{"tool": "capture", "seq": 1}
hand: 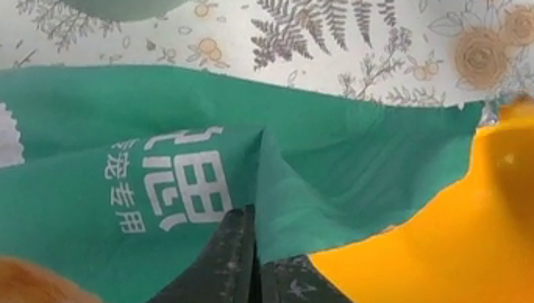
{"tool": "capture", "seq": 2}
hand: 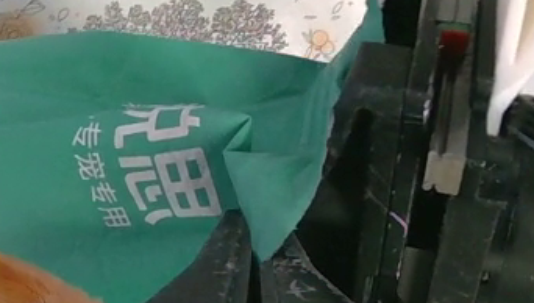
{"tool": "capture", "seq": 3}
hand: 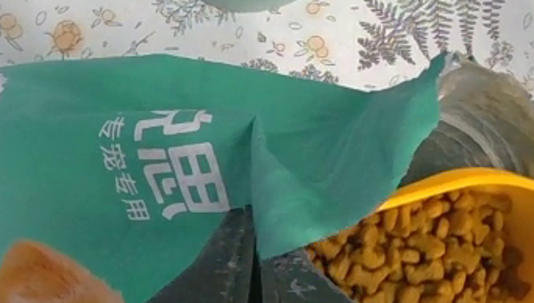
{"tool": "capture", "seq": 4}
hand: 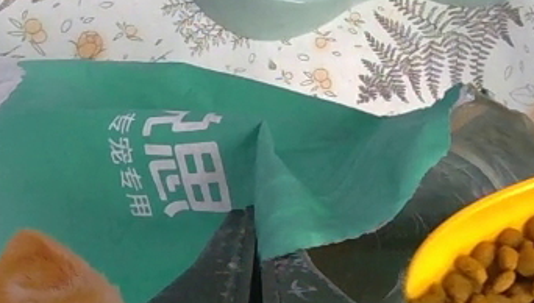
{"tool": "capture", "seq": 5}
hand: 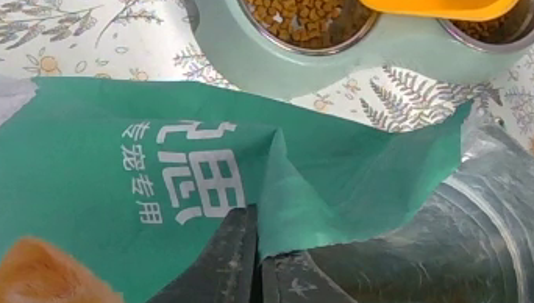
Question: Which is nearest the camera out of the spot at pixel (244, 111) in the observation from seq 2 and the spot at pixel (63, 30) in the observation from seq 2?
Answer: The spot at pixel (244, 111) in the observation from seq 2.

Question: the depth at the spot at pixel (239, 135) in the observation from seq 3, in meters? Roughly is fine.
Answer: 0.16 metres.

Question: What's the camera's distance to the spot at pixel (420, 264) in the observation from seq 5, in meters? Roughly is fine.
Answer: 0.19 metres.

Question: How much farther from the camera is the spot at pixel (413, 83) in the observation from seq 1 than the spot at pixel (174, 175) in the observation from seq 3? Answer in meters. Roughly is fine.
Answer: 0.31 metres.

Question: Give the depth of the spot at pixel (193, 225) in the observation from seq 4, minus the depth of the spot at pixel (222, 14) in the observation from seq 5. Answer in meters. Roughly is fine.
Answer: -0.29 metres.

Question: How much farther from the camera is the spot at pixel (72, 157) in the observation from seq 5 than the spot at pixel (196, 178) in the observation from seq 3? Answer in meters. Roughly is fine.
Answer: 0.03 metres.

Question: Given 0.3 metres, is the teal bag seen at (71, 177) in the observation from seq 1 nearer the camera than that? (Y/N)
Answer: Y.

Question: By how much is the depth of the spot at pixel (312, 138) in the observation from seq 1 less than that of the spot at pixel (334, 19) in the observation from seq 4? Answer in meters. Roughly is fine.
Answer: 0.33 metres.

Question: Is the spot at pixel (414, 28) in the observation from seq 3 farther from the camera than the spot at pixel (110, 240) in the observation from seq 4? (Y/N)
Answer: Y.

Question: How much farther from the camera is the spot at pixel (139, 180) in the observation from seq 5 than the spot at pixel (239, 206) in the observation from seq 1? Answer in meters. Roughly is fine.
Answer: 0.03 metres.

